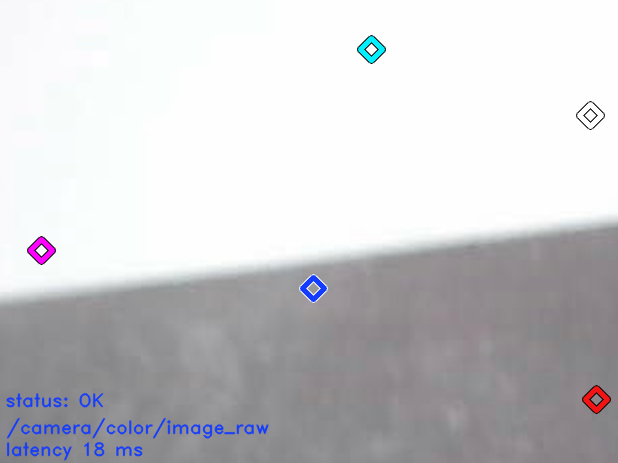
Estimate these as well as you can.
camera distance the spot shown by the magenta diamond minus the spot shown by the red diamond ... 34 centimetres
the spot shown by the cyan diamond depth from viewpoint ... 70 centimetres
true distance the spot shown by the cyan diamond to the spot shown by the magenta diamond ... 33 centimetres
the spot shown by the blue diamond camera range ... 72 centimetres
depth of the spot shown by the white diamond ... 68 centimetres
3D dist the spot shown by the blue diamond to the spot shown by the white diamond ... 25 centimetres
